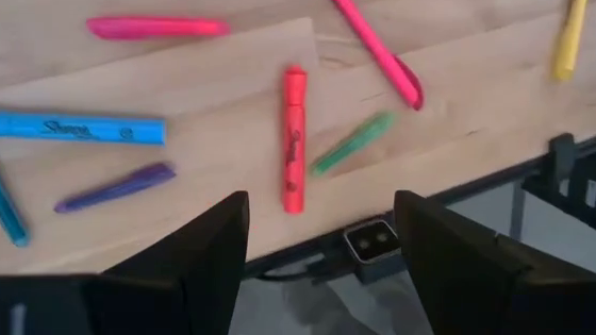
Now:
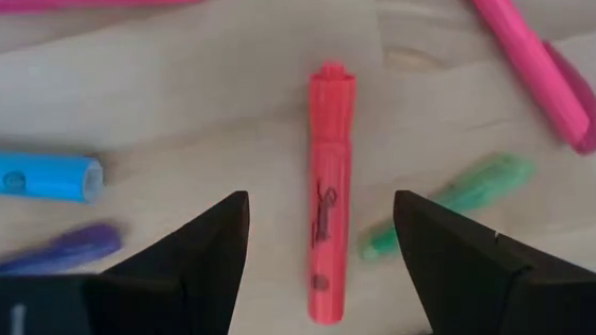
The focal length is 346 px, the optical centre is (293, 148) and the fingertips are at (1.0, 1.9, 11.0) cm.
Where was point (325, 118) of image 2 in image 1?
[292, 93]
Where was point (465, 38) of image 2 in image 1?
[358, 52]
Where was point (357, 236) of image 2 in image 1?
[309, 162]
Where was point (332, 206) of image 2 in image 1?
[297, 141]
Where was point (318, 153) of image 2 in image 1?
[289, 112]
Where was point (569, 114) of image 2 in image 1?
[408, 90]
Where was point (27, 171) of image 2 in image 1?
[132, 127]
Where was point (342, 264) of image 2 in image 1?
[303, 175]
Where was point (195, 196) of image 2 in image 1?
[219, 141]
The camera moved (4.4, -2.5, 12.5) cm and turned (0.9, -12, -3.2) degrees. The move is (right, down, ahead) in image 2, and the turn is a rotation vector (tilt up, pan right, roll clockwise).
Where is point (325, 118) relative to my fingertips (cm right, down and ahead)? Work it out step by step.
Match in image 1: (292, 93)
Lens distortion: small
With the camera's turn undone = (292, 93) rotated by (-0.9, 12, 3.2) degrees = (368, 99)
Parallax in x = 368 - 325 = 43 px
Pixels from centre = 368 - 293 = 75 px
Depth = (focal length * move right - pixels from centre * move ahead) / parallax = (346 * 4.4 - 75 * 12.5) / 43 = (1522.4 - 937.5) / 43 = 584.9 / 43 = 13.6 cm
Right of the camera = (x - centre x) * depth / focal length = (325 - 293) * 13.6 / 346 = 1.3 cm
Down from the camera = (y - centre y) * depth / focal length = (118 - 148) * 13.6 / 346 = -1.2 cm
Offset = (right, down, depth) - fingertips = (1.3, -1.2, 13.6) - (1.0, 1.9, 11.0) = (0.3, -3.1, 2.6) cm
Between the fingers? no
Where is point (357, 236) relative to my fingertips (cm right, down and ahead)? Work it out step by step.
Match in image 1: (309, 162)
Lens distortion: small
With the camera's turn undone = (309, 162) rotated by (-0.9, 12, 3.2) degrees = (382, 171)
Parallax in y = 171 - 236 = -65 px
Pixels from centre = 171 - 148 = 23 px
Depth = (focal length * move down - pixels from centre * move ahead) / parallax = (346 * (-2.5) - 23 * 12.5) / (-65) = (-865 - 287.5) / (-65) = -1152.5 / (-65) = 17.7 cm
Right of the camera = (x - centre x) * depth / focal length = (357 - 293) * 17.7 / 346 = 3.3 cm
Down from the camera = (y - centre y) * depth / focal length = (236 - 148) * 17.7 / 346 = 4.5 cm
Offset = (right, down, depth) - fingertips = (3.3, 4.5, 17.7) - (1.0, 1.9, 11.0) = (2.3, 2.6, 6.7) cm
Between the fingers? no
